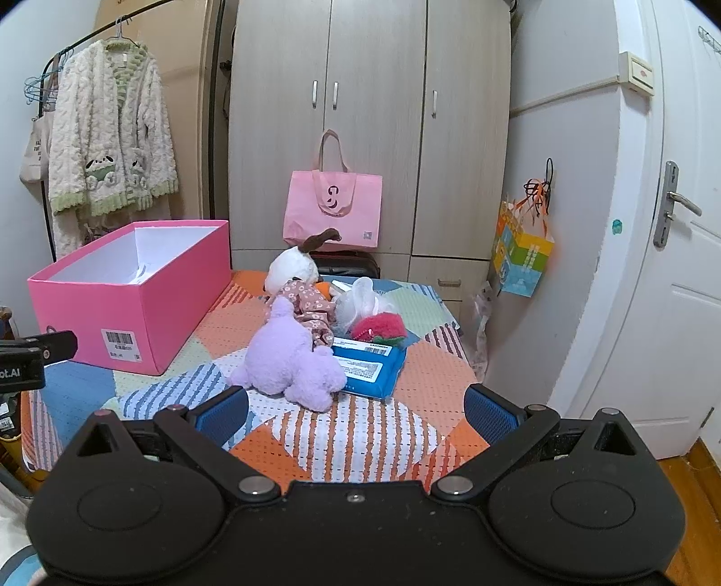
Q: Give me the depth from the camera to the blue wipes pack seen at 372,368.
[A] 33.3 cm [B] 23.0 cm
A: A
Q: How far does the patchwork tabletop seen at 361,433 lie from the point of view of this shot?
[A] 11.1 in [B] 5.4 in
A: A
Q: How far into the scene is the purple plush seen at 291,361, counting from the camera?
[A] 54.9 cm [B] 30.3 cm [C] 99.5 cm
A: B
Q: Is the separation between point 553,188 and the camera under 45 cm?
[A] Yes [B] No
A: B
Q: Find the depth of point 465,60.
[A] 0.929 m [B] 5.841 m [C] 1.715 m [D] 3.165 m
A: A
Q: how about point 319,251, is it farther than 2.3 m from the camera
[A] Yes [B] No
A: B
